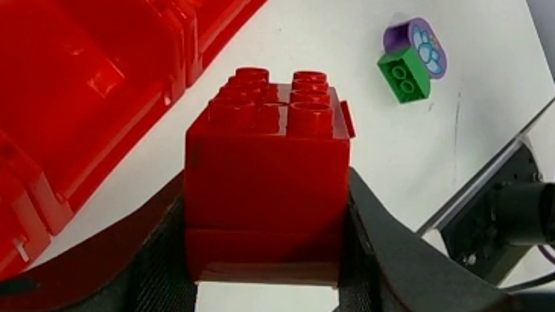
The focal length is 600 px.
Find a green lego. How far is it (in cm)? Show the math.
Pixel: (405, 72)
Edge pixels: (390, 84), (423, 66)
Size in pixels = sqrt((423 - 390)**2 + (84 - 66)**2) = 38 px
True size ~ 3.7 cm
Depth = focal length * true size / size in pixels = 600 * 3.7 / 38 = 58.4 cm
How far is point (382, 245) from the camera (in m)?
0.09
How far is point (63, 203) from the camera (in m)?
0.30
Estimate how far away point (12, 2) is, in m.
0.35
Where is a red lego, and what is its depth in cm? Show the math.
Pixel: (266, 175)
Edge pixels: (186, 172), (347, 179)
Size in pixels = sqrt((347 - 186)**2 + (179 - 172)**2) = 161 px
True size ~ 3.1 cm
Depth = focal length * true size / size in pixels = 600 * 3.1 / 161 = 11.6 cm
